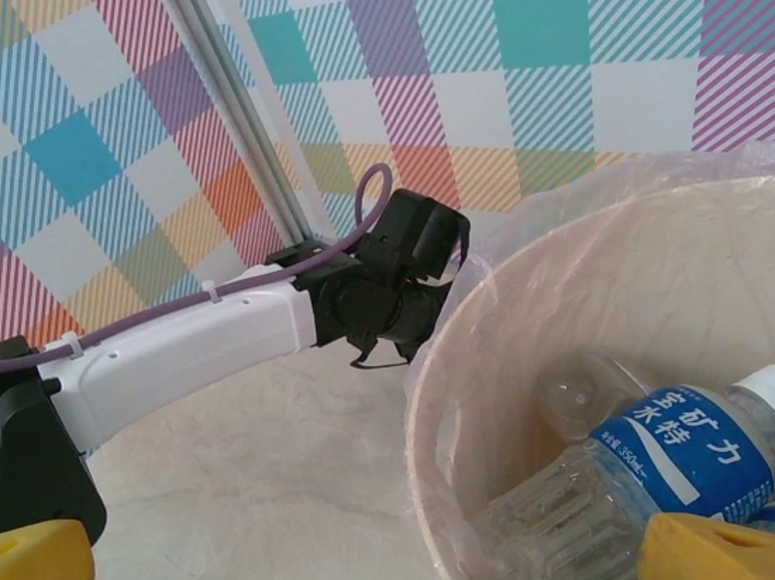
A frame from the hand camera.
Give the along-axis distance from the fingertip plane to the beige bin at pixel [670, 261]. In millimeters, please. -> 216 mm or so.
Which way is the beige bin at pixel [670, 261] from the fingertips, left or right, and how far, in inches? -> Looks like 6.5 in to the right.
